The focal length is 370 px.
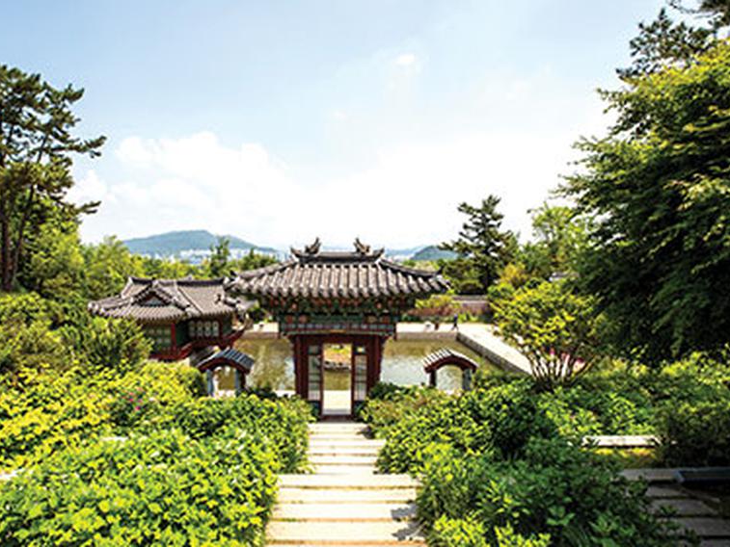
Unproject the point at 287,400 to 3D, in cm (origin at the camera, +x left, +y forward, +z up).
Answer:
(169, 777, -273)

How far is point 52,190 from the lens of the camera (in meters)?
17.6

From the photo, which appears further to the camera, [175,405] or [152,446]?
[175,405]

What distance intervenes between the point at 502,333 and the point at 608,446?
6.17m

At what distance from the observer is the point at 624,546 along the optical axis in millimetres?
2716

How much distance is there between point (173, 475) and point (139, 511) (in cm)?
35

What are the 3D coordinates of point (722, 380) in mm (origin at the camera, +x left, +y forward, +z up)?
(-8284, 9247, -2515)

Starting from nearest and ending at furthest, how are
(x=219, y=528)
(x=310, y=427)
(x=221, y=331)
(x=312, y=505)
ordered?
(x=219, y=528) < (x=312, y=505) < (x=310, y=427) < (x=221, y=331)

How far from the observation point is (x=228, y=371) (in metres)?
16.0

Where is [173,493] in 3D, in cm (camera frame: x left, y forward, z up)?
(155, 284, -178)

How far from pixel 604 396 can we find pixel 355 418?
550 cm

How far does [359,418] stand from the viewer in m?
8.42

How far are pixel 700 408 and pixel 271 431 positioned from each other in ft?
20.8

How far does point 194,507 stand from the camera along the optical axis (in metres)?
2.78

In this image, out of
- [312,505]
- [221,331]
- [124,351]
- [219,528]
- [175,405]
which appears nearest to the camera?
[219,528]

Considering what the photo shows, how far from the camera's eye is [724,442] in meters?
5.16

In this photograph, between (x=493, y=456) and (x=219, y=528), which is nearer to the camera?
(x=219, y=528)

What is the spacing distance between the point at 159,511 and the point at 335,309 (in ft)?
18.0

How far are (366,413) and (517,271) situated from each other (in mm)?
25528

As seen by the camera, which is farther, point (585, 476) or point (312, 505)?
point (312, 505)

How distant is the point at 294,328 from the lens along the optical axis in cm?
793

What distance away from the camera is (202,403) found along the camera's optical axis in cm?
600

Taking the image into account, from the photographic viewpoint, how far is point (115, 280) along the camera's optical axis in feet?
77.7
